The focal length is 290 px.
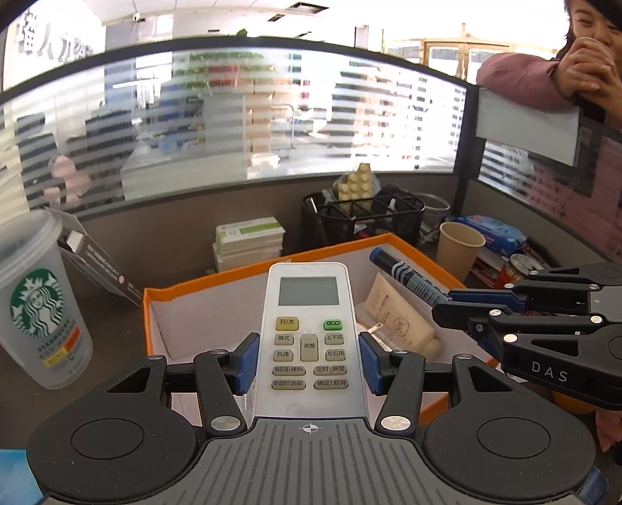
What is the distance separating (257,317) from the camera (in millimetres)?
313

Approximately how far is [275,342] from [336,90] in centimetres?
39.8

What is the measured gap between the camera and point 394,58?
1.259 ft

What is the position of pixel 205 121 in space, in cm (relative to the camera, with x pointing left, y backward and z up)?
(14.4, -33.5, 19.6)

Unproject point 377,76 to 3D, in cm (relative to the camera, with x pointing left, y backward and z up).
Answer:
(-10.8, -39.5, 31.7)

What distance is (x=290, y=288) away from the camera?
0.173 m

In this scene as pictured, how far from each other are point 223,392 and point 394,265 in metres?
0.161

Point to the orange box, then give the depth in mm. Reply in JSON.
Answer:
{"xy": [218, 280], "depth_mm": 264}

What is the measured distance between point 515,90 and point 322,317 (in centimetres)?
54.8

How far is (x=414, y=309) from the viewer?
0.318 m

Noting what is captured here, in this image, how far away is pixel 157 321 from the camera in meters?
0.254

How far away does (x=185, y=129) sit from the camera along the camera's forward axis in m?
0.328

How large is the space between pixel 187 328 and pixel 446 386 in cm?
25.8

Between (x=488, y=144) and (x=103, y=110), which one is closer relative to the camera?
(x=103, y=110)

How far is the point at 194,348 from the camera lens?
0.295m

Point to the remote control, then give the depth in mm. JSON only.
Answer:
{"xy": [307, 311], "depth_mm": 159}

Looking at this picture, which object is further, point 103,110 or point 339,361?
point 103,110

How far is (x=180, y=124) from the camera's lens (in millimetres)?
322
